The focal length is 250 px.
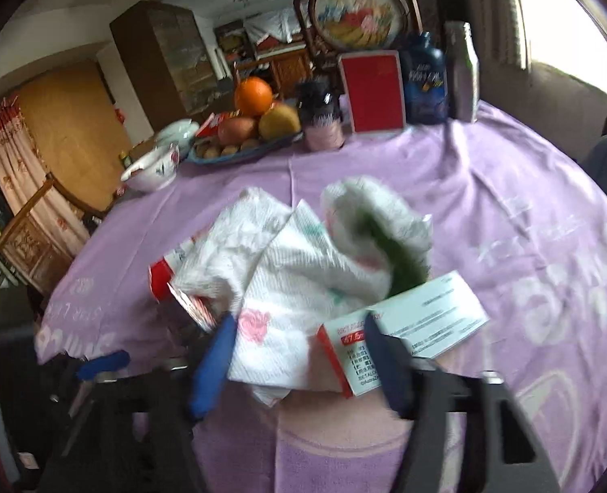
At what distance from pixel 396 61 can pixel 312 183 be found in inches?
10.07

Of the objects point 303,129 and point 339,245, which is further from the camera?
point 303,129

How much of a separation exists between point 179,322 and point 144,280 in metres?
0.13

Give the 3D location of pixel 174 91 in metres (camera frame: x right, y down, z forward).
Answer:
(-1.138, -1.382, 1.670)

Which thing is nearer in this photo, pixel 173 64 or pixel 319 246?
pixel 319 246

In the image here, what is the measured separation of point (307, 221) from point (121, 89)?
8.694 feet

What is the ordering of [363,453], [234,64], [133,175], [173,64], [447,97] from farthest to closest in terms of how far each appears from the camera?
[173,64]
[234,64]
[133,175]
[447,97]
[363,453]

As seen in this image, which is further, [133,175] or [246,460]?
[133,175]

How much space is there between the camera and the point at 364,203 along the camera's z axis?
14.7 centimetres

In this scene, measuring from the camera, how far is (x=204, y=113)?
1.91m

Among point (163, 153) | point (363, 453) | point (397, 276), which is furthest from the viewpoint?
point (163, 153)

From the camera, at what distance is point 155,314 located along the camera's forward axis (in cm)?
21.2

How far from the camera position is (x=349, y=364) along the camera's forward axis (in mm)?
114

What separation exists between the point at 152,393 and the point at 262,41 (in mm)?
4860

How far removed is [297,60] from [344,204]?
1152 millimetres

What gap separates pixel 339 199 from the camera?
0.16 metres

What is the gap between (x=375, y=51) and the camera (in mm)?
290

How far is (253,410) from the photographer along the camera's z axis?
13.4 centimetres

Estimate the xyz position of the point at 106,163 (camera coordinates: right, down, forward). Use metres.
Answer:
(-1.670, -0.724, 1.542)

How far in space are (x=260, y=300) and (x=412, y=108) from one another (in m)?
0.43

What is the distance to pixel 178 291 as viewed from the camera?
0.377 feet

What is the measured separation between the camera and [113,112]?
157.4 centimetres

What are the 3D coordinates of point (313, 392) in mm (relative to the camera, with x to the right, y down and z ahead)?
(7, 91, 137)
